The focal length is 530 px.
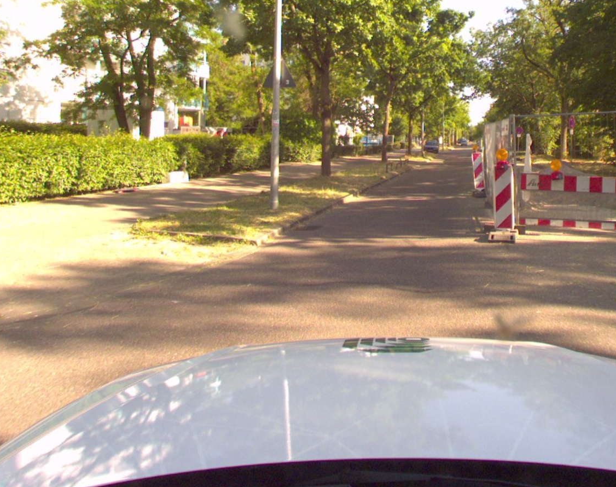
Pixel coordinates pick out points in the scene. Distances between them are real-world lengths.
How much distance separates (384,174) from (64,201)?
42.9 feet

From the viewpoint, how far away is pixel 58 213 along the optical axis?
11706mm

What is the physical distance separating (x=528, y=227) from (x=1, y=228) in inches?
359

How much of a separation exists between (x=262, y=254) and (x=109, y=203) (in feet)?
21.0

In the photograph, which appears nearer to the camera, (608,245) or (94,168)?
(608,245)

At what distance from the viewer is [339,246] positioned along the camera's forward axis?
838 centimetres

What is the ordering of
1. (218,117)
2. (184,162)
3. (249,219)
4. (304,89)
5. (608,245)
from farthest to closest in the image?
1. (218,117)
2. (304,89)
3. (184,162)
4. (249,219)
5. (608,245)

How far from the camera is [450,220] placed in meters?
10.5

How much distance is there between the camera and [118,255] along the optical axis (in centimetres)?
813

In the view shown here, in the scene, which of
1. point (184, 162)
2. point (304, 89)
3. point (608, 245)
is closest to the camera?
point (608, 245)

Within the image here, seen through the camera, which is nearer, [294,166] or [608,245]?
[608,245]

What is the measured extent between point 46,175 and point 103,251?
232 inches

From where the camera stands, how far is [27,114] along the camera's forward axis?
102 ft

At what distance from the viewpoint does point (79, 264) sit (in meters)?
7.74

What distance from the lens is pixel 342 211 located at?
1266 centimetres

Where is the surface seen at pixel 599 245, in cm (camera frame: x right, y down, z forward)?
(432, 7, 751)

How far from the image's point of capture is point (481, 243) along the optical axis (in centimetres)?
794

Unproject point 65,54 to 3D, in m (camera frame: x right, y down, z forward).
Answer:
(-9.91, -7.73, 22.32)

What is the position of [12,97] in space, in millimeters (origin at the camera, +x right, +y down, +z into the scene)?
(-15521, -7791, 29542)

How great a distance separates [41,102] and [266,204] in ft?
80.5

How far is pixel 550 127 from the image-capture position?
4231 centimetres

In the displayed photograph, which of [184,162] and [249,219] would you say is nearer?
[249,219]

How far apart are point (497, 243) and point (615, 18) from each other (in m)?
10.7
